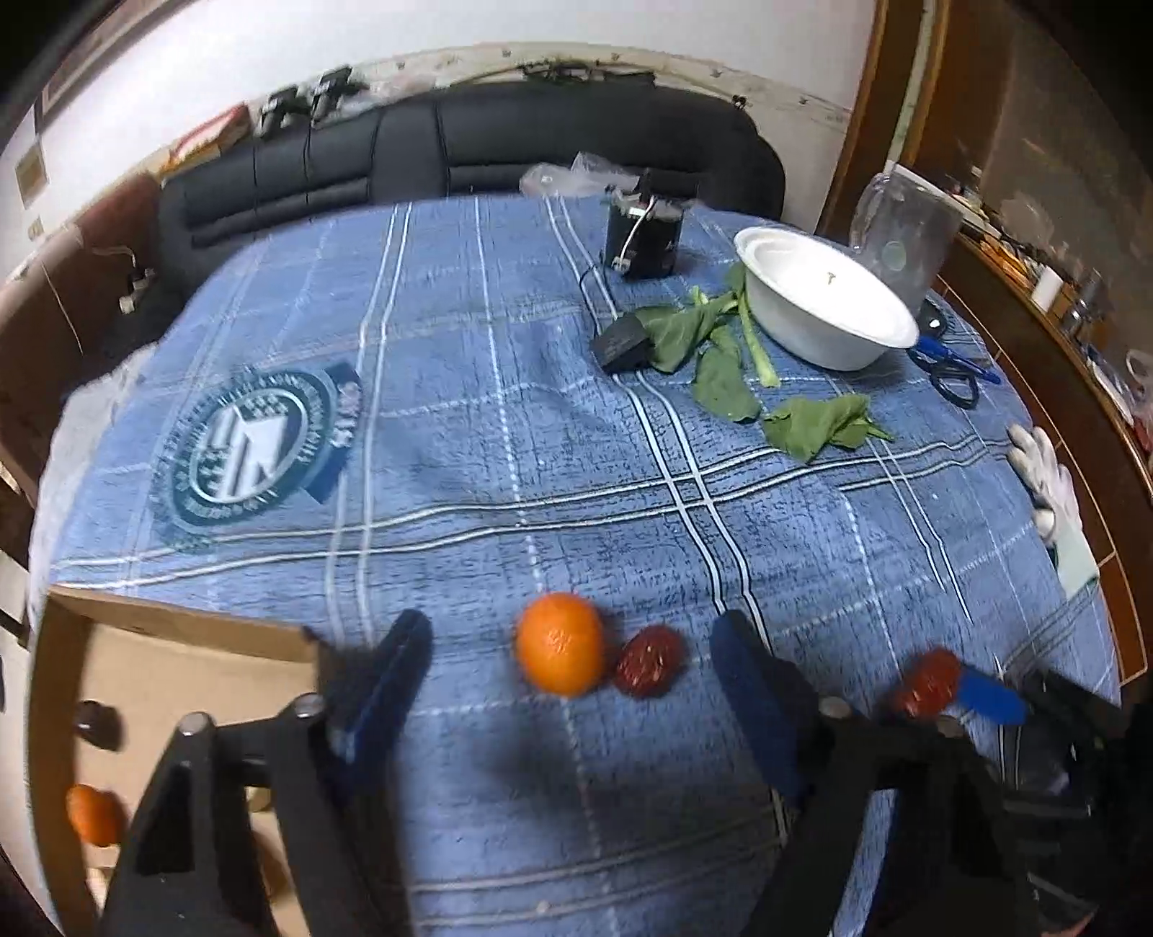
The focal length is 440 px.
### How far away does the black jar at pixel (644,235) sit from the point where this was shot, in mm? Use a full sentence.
In this image, the depth of the black jar at pixel (644,235) is roughly 268 millimeters.

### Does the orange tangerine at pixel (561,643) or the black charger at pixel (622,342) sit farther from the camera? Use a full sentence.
Of the two, the orange tangerine at pixel (561,643) and the black charger at pixel (622,342), the farther is the black charger.

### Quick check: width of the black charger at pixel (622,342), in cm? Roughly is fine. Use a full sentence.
A grasp on the black charger at pixel (622,342) requires a jaw opening of about 3 centimeters.

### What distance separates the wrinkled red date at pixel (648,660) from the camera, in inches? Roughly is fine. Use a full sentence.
Along the camera's viewing axis, the wrinkled red date at pixel (648,660) is 6 inches out.

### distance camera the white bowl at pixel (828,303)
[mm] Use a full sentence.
The white bowl at pixel (828,303) appears at a camera distance of 284 millimeters.

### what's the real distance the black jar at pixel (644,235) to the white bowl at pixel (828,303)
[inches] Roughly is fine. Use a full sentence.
In the real scene, the black jar at pixel (644,235) and the white bowl at pixel (828,303) are separated by 6 inches, point to point.

